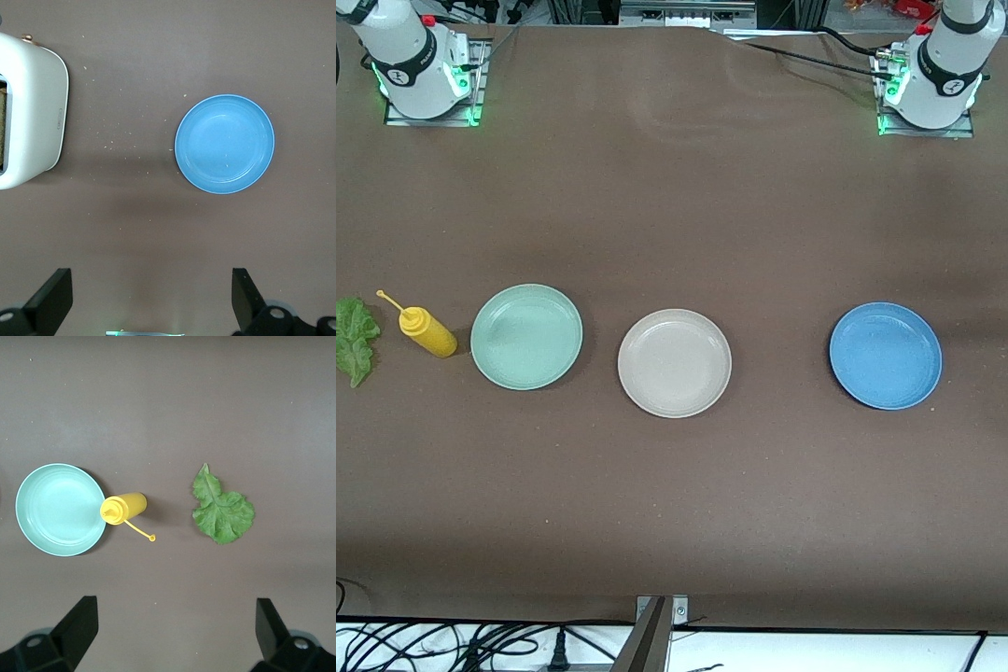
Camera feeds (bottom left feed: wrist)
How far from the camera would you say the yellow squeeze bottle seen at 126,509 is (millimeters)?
The camera is 446 millimeters from the yellow squeeze bottle seen at 126,509.

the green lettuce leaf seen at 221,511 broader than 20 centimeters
nope

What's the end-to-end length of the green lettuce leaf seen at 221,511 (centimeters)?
14.4 centimeters or so.

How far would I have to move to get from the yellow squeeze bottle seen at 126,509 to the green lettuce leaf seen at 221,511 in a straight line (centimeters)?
About 20.9 centimeters, straight-line.

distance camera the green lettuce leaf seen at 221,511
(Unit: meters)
It's roughly 0.571 meters from the lens.

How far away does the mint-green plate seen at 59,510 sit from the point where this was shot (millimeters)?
It's 589 millimeters away.

